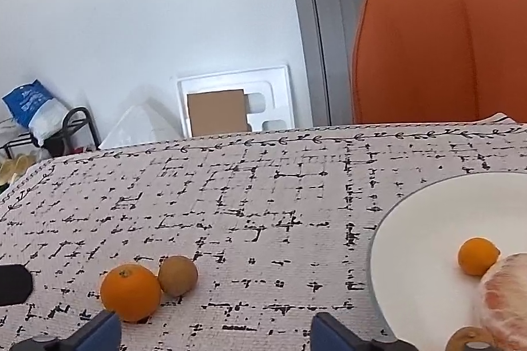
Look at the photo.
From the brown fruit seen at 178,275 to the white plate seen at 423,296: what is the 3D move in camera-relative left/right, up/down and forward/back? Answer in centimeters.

Right by 14.2 centimetres, then down by 0.7 centimetres, then back by 5.7 centimetres.

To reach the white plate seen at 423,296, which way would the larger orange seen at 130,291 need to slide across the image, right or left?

Right.

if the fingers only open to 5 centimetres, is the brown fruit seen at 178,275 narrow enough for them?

Yes.

